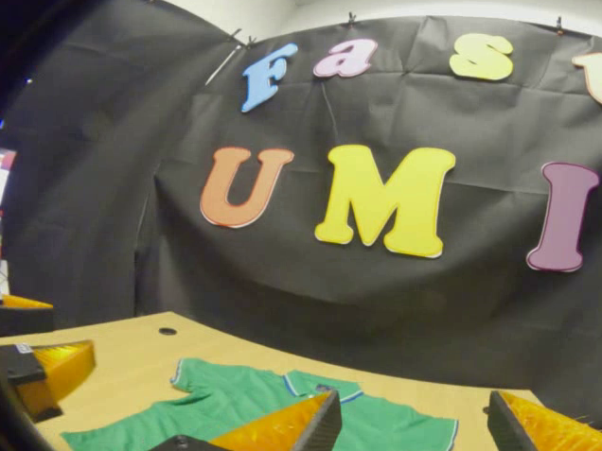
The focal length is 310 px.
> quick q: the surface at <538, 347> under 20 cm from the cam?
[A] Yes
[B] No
[B] No
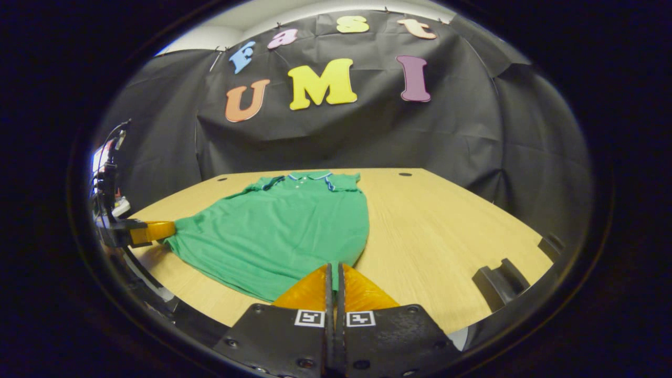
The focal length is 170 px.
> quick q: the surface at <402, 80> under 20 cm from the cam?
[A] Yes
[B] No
[B] No
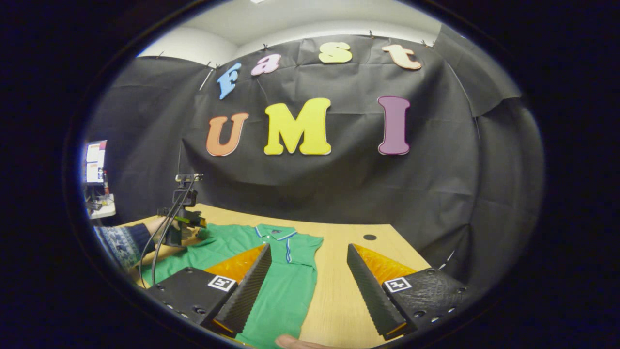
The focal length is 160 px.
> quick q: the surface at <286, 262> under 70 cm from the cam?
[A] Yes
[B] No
[A] Yes
